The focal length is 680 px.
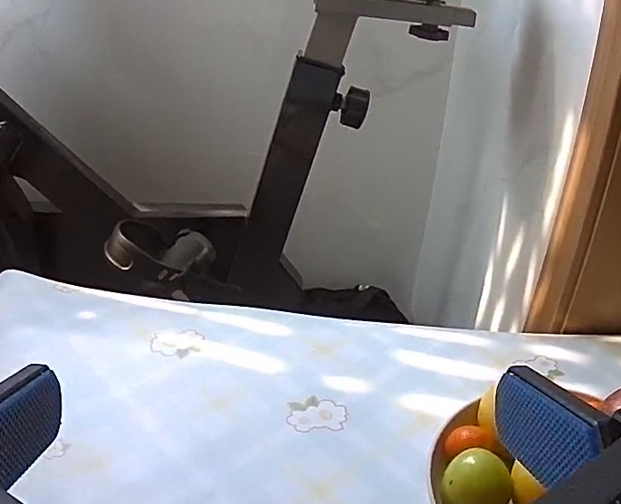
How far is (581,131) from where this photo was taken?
584 millimetres

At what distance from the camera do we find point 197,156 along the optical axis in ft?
3.879

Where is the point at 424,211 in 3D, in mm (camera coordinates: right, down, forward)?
(212, -75, 1252)

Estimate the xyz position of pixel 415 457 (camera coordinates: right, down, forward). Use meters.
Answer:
(0.076, 0.148, 0.467)

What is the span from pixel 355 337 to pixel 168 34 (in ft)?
2.321

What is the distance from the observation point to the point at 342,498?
0.431m

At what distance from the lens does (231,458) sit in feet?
1.488

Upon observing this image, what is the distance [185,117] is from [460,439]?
0.855m

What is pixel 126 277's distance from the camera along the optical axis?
733 millimetres

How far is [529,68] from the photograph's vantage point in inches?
29.51

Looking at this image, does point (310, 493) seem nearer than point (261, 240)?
Yes

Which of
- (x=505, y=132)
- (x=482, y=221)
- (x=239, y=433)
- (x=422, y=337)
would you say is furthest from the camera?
(x=482, y=221)

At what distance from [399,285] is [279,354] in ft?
2.636

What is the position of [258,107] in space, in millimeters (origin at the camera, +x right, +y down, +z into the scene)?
(-89, -248, 1141)

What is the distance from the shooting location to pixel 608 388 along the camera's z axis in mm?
540

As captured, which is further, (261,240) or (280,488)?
(261,240)

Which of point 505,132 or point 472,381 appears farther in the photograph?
point 505,132

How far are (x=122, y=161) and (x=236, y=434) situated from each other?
2.686 ft

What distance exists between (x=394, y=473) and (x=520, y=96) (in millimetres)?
511

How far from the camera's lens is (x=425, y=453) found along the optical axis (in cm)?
47.0

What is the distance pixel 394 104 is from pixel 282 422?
30.55 inches

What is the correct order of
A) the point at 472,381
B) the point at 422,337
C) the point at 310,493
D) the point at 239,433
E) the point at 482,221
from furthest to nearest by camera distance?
the point at 482,221
the point at 422,337
the point at 472,381
the point at 239,433
the point at 310,493

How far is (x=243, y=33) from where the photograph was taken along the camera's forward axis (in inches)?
42.23
